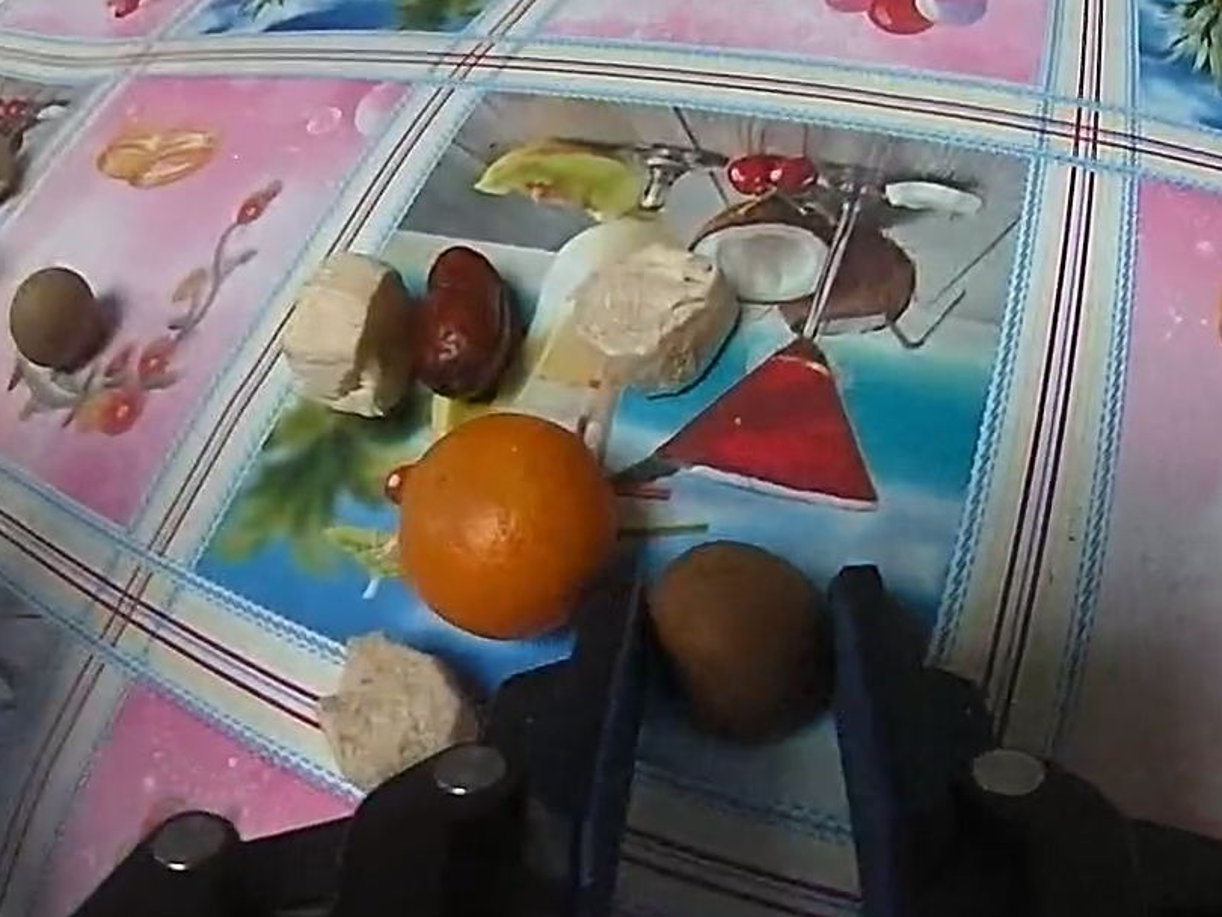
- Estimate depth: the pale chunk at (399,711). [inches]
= 4.5
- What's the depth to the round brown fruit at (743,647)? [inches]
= 4.3
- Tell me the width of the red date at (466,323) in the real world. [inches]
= 0.7
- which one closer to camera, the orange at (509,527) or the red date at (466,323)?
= orange
